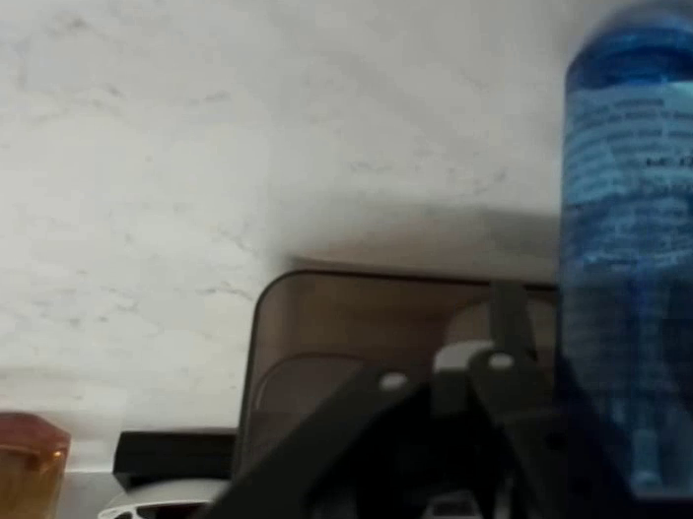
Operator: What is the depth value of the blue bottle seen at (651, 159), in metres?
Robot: 0.121 m
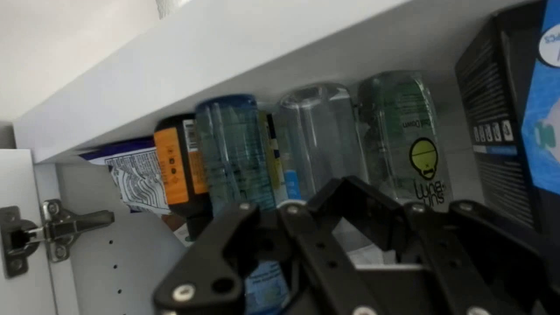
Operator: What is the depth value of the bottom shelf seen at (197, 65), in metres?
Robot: 0.202 m
